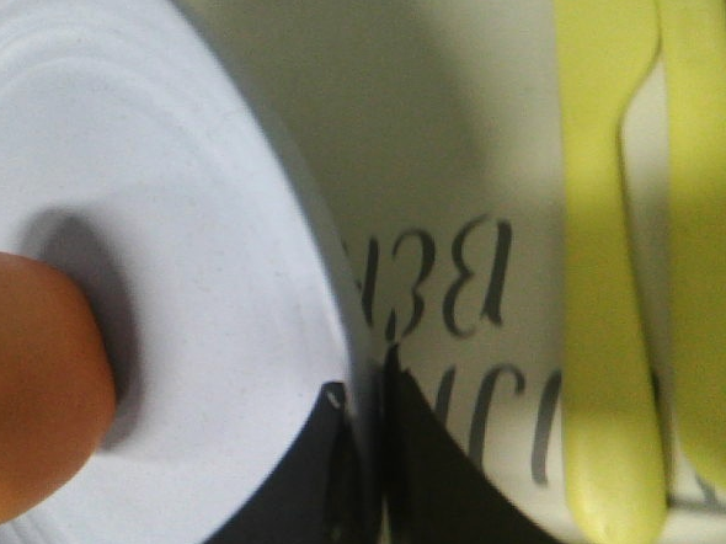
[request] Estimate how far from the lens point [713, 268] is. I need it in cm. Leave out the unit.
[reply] 12
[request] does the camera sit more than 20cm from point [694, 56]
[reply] No
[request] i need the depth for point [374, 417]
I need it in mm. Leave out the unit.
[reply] 98
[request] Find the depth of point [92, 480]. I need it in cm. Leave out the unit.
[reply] 18
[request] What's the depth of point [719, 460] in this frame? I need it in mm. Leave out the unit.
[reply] 125
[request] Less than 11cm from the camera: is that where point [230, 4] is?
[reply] No
